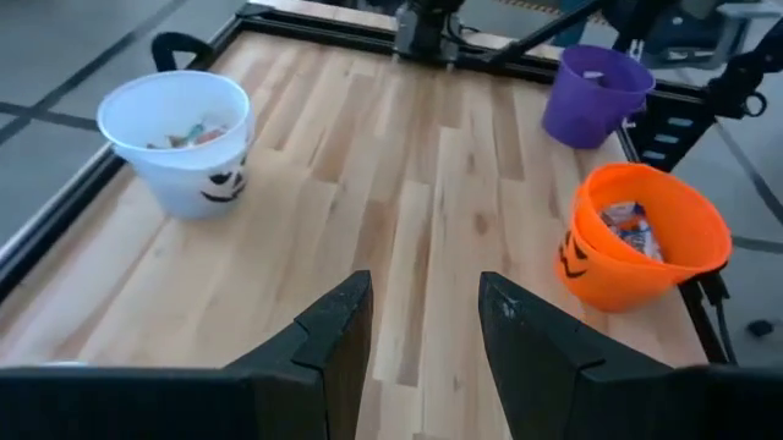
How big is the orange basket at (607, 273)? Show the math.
Physical span ≈ 14.7 cm
Opposite edges: (603, 167), (662, 292)
Span in pixels = sqrt((662 - 603)^2 + (292 - 167)^2) = 138 px
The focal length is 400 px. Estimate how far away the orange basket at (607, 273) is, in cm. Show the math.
Distance from the camera = focal length * physical span / span in pixels = 400 * 14.7 / 138 = 42.6 cm
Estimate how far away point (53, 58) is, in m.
2.14
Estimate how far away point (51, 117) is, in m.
1.83
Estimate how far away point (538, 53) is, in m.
0.87
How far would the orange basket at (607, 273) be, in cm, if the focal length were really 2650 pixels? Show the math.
Distance from the camera = focal length * physical span / span in pixels = 2650 * 14.7 / 138 = 282.3 cm
